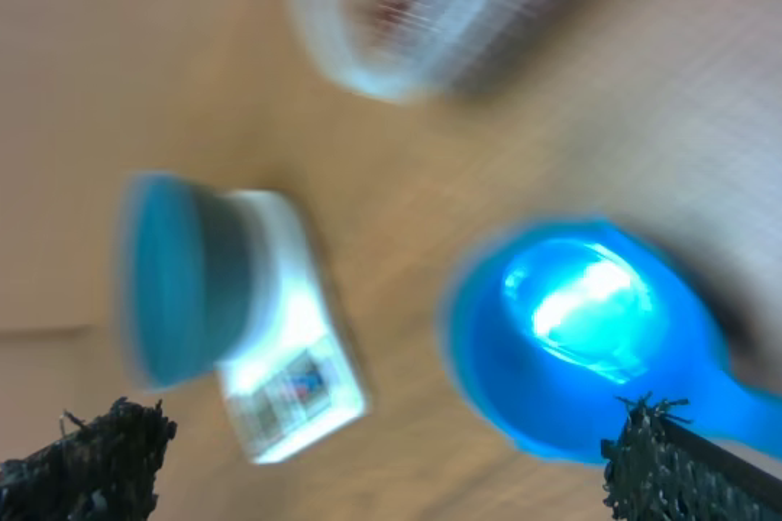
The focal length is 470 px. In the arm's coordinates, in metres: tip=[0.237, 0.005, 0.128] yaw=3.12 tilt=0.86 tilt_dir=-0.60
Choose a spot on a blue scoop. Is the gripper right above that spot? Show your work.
Blue scoop: at (582, 327)
Spot straight below the gripper: (625, 345)
Offset right in the image ~ -0.018 m
Offset up in the image ~ 0.006 m
Image right, in the arm's axes = (cos(yaw), sin(yaw)) = (cos(3.12), sin(3.12)) = (-1.000, 0.022)
Image up, in the arm's axes = (-sin(yaw), cos(yaw)) = (-0.022, -1.000)
Move = offset right * image right + offset up * image up = -0.018 * (-1.000, 0.022) + 0.006 * (-0.022, -1.000) = (0.018, -0.006) m
New position = tip + move = (0.237, 0.005) + (0.018, -0.006) = (0.255, -0.001) m
Length of the move = sqrt(0.018**2 + (-0.006)**2) = 0.019 m
Lined up (within 0.02 m)? 0.019 < 0.02, so yes
